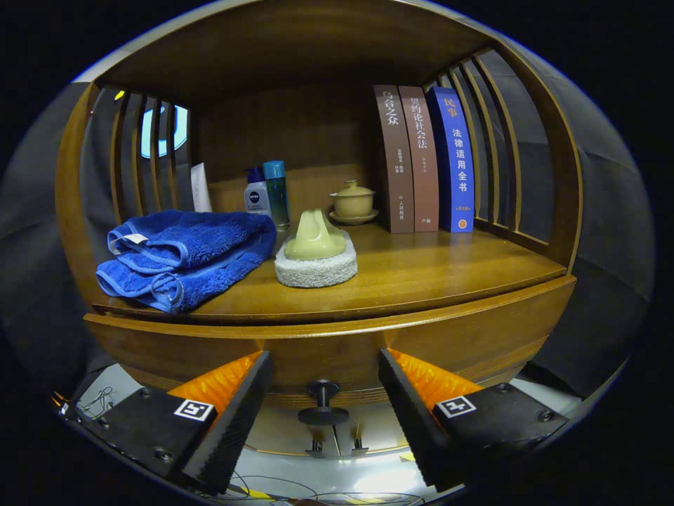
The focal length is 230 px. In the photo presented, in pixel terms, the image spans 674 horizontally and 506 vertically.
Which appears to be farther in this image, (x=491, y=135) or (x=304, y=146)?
(x=304, y=146)

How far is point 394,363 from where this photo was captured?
0.355 feet

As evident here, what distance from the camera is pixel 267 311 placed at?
15.0cm

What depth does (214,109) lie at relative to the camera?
367 mm

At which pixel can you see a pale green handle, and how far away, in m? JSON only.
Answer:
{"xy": [316, 253], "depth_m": 0.183}

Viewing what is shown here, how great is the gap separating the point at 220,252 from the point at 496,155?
0.379 meters

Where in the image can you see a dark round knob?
(323, 404)

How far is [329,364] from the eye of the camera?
12.7cm

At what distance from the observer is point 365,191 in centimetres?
37.8

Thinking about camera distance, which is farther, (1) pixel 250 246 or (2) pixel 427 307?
(1) pixel 250 246

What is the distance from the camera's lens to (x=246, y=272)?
0.213 metres

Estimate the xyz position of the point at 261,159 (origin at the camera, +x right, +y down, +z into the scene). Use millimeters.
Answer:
(-154, -227, 426)

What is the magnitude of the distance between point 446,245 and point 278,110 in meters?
0.442

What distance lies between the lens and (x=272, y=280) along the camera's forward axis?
0.657 feet

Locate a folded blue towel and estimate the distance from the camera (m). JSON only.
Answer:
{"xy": [187, 256], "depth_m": 0.159}

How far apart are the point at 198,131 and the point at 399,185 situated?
1.516ft

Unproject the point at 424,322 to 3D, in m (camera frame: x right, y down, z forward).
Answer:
(0.052, 0.046, 0.124)

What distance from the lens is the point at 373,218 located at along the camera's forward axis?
41.7 centimetres

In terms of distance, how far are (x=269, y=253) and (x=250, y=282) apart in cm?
7.8

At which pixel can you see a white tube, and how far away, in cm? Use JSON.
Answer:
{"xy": [201, 188], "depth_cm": 35.5}

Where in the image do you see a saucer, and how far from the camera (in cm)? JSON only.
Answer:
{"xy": [354, 220], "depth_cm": 38.4}
